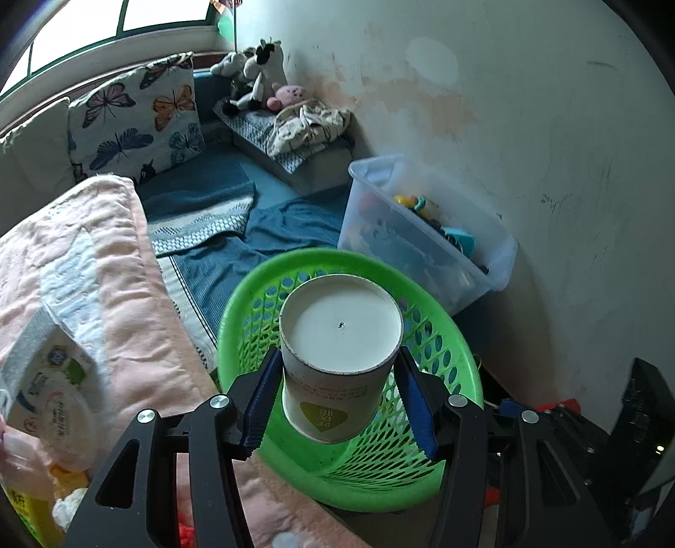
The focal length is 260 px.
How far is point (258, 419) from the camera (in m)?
0.081
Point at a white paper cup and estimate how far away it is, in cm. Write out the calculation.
Position in the image: (341, 337)
Edge pixels: (282, 361), (396, 356)
Apparent span = √((396 - 282)² + (361 - 356)²) = 114 px
True span ≈ 4.6 cm
Depth = focal length × true span / apparent span = 260 × 4.6 / 114 = 10.5 cm
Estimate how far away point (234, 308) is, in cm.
19.4
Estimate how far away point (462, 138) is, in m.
0.597
